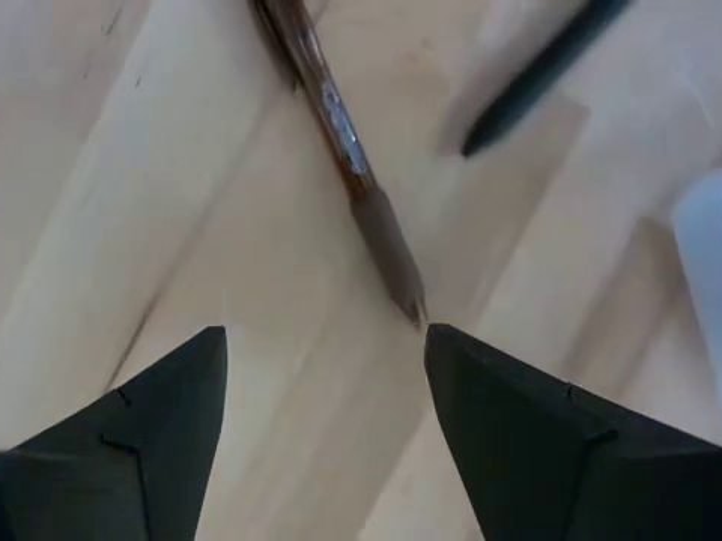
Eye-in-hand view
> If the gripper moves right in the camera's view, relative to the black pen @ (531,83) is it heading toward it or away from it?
Toward it
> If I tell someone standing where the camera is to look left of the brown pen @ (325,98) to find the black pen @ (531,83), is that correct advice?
No
